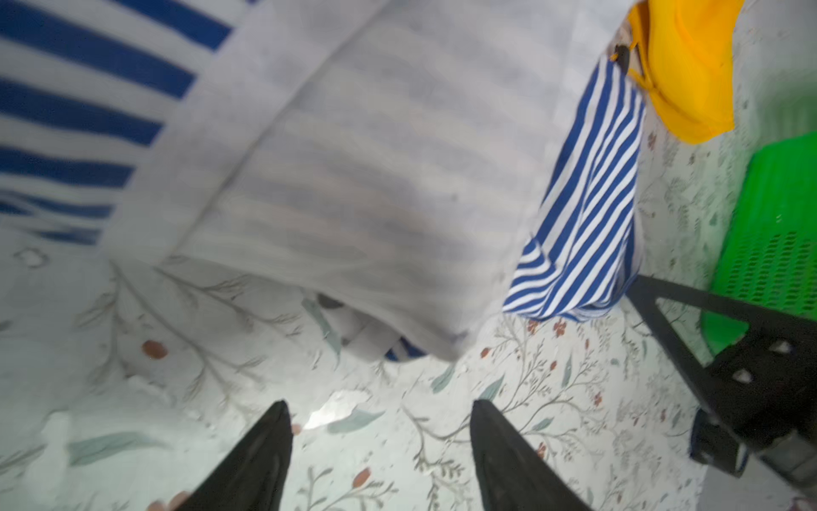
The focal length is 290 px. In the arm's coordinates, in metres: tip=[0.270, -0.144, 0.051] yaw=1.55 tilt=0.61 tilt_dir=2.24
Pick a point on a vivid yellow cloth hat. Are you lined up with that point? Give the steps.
Vivid yellow cloth hat: at (682, 30)
Going straight down, the gripper lands at: (334, 358)
Offset right in the picture ≈ 0.312 m
Offset up in the picture ≈ 0.214 m
Picture right, in the arm's axes = (cos(yaw), sin(yaw)) = (cos(1.55), sin(1.55)) = (0.021, 1.000)
Picture up, in the arm's axes = (-sin(yaw), cos(yaw)) = (-1.000, 0.021)
Move = offset right × picture right + offset up × picture up = 0.312 × (0.021, 1.000) + 0.214 × (-1.000, 0.021) = (-0.207, 0.316) m
Goal = tip + move = (0.270, -0.144) + (-0.207, 0.316) = (0.063, 0.172) m
Length of the move = √((-0.207)² + 0.316²) = 0.378 m
Lined up (within 0.02 m)? 0.378 ≥ 0.02, so no
